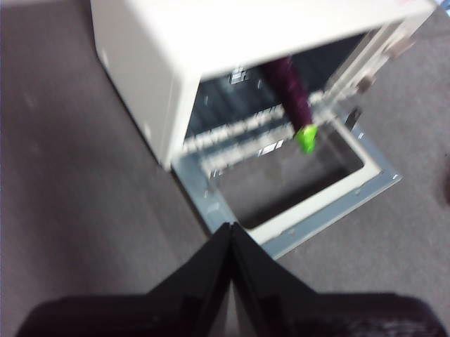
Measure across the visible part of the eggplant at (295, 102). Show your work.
Actual size ≈ 3.2 cm
Opposite edges: (283, 109), (307, 97)
Size in pixels = √((307 - 283)² + (109 - 97)²) = 27 px
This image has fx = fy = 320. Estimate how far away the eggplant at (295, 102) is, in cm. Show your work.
Depth = focal length × actual size / size in pixels = 320 × 3.2 / 27 = 37.9 cm
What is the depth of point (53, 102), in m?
0.425
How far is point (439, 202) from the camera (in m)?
0.530
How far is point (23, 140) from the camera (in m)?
0.393
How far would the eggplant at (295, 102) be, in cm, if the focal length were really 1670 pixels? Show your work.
Depth = focal length × actual size / size in pixels = 1670 × 3.2 / 27 = 197.9 cm
